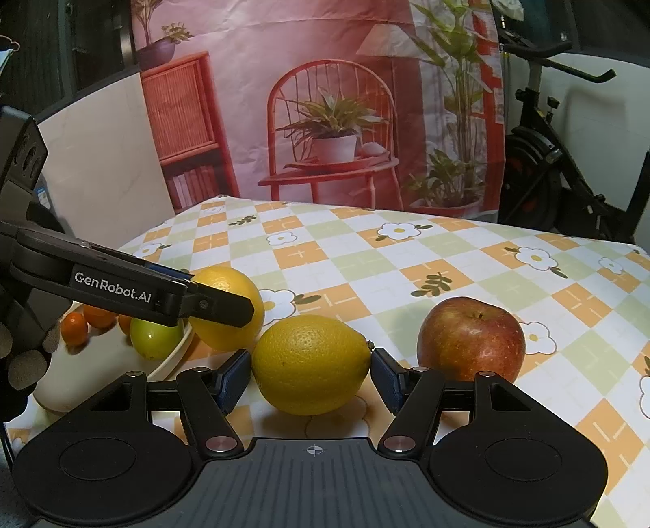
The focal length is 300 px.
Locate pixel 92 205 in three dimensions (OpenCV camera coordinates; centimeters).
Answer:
(-93.2, -33.4, 101.3)

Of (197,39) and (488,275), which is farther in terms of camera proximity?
(197,39)

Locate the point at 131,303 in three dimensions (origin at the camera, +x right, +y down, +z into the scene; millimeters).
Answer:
(-74, 8, 109)

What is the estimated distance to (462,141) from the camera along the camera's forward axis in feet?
3.020

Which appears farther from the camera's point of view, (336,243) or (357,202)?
(357,202)

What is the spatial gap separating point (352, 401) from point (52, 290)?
0.173 m

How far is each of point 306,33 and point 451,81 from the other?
1.708 feet

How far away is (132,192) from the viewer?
104.2cm

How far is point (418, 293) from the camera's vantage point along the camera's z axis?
0.863 ft

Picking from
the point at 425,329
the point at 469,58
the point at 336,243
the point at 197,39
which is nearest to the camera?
the point at 425,329

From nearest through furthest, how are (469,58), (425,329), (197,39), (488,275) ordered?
(425,329), (488,275), (197,39), (469,58)

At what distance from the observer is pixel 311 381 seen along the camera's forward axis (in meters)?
0.122

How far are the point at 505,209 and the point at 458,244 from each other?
108.5cm

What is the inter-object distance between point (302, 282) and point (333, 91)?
0.737 metres

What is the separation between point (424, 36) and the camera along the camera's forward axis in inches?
27.47

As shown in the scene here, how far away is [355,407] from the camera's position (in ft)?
0.576

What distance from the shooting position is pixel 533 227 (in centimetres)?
100.6

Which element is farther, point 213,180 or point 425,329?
point 213,180

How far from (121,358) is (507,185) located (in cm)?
140.9

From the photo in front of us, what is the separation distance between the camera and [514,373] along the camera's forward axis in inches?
5.01

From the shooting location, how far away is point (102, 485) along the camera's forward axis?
3.6 cm

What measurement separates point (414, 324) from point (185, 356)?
7.43 inches

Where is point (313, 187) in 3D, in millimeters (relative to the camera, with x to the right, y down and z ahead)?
(5, -302, 917)
